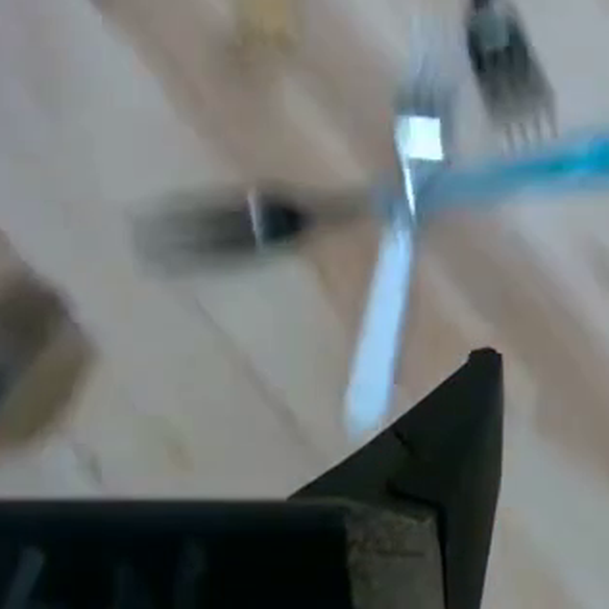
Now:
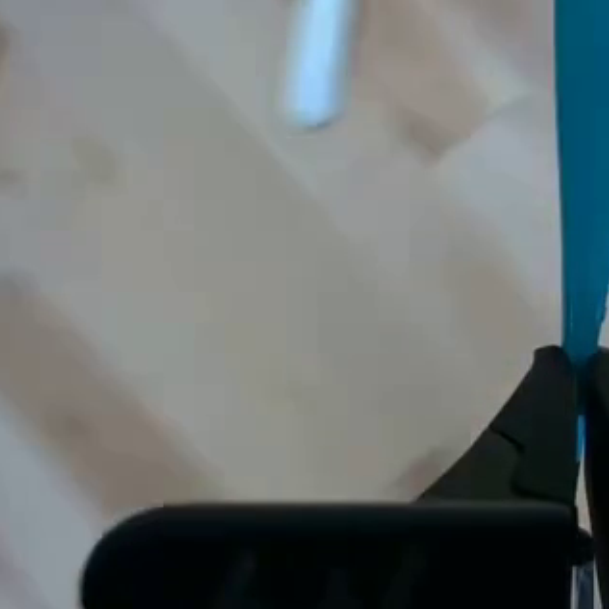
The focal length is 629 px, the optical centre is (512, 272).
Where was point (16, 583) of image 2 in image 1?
out of view
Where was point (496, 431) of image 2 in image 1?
on the gripper
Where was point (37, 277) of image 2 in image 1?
hidden
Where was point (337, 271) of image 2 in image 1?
hidden
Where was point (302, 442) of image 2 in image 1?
out of view
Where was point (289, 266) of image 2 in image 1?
hidden
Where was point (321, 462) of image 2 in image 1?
out of view
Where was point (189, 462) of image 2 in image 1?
out of view
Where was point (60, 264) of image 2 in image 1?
hidden
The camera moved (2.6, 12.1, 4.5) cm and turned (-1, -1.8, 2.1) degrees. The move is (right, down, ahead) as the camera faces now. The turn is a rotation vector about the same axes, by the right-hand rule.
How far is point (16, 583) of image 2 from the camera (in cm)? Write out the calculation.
Match in image 1: out of view, so can't triangulate
Estimated depth ≈ 22.6 cm
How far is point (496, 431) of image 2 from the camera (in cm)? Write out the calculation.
Match in image 1: it moves with the camera, so can't triangulate
Estimated depth ≈ 7.5 cm
